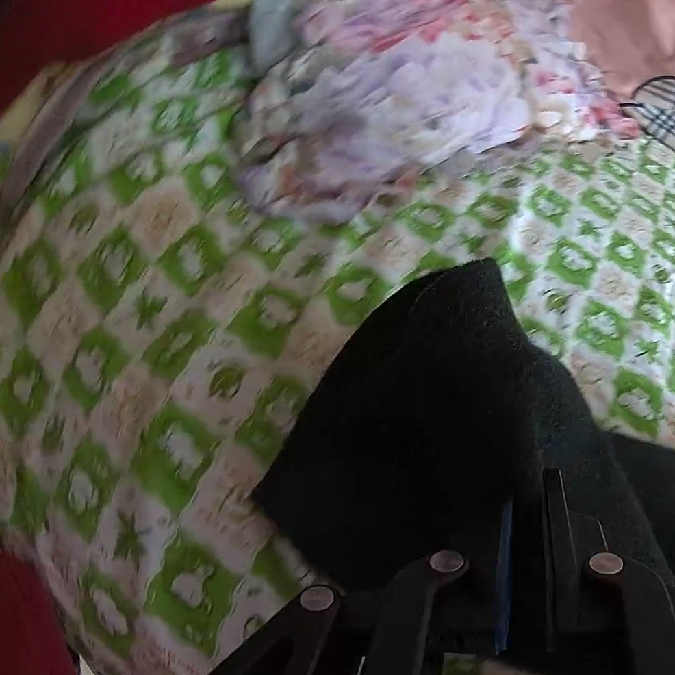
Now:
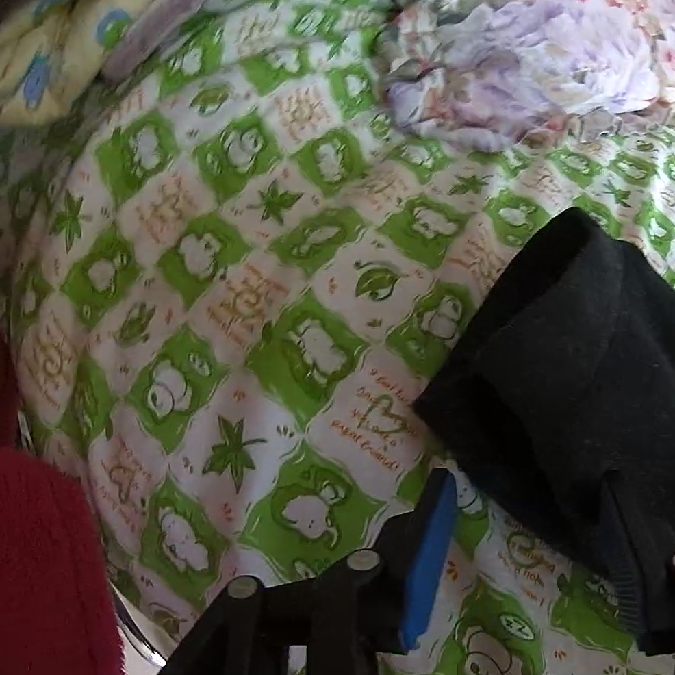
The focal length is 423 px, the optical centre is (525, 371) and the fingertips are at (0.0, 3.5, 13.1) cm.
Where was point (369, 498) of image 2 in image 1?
[231, 573]
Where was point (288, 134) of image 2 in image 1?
[151, 242]
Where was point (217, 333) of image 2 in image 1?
[110, 439]
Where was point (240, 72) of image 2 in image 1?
[106, 187]
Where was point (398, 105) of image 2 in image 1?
[251, 190]
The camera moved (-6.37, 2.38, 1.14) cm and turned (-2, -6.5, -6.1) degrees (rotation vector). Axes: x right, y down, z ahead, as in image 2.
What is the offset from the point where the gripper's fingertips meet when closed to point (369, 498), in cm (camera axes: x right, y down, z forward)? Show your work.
Same point in image 1: (231, 573)
Lens distortion: too large to triangulate
Depth ≈ 13.9 cm
Right of the camera ≈ -5.6 cm
Down from the camera ≈ 4.6 cm
Offset = (right, down, depth) − fingertips = (-5.6, 4.6, 13.9) − (0.0, 3.5, 13.1) = (-5.6, 1.1, 0.8) cm
Would the fingertips close on that exact spot? no
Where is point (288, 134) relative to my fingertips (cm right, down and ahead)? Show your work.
Same point in image 1: (151, 242)
Lens distortion: significant, but it mostly cancels in the depth
Corrected for the turn = (151, 242) rotated by (2, 6.5, 6.1) degrees = (240, 203)
Parallax in y = 203 − 134 = 69 px
Pixels from centre = 203 − 371 = -168 px
Depth = (focal length × move down − pixels from centre × move ahead) / parallax = (423 × 2.38 − (-168) × 1.14) / 69 = (1006.74 − (-191.52)) / 69 = 1198.26 / 69 = 17.4 cm
Right of the camera ≈ -12.7 cm
Down from the camera ≈ -12.7 cm
Offset = (right, down, depth) − fingertips = (-12.7, -12.7, 17.4) − (0.0, 3.5, 13.1) = (-12.7, -16.2, 4.3) cm
Would the fingertips close on that exact spot? no
